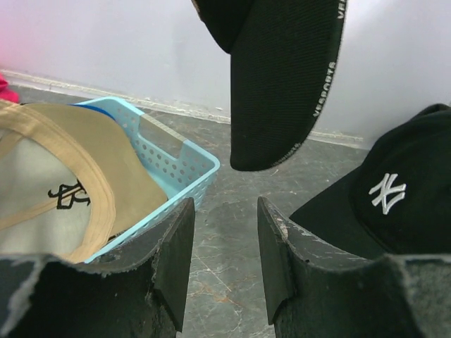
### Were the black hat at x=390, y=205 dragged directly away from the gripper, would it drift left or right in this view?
right

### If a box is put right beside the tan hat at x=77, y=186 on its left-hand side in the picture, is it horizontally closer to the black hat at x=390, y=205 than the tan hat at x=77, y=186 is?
no

